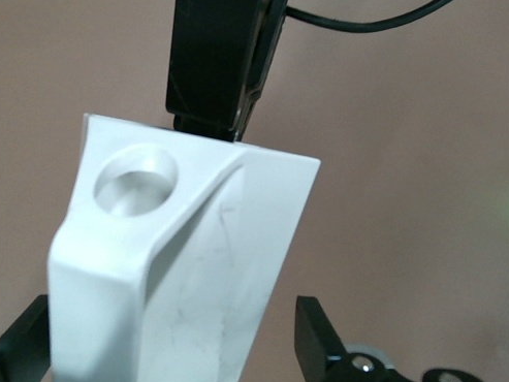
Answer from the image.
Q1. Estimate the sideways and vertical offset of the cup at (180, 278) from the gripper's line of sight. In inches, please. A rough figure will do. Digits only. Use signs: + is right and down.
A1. (+0, -1)

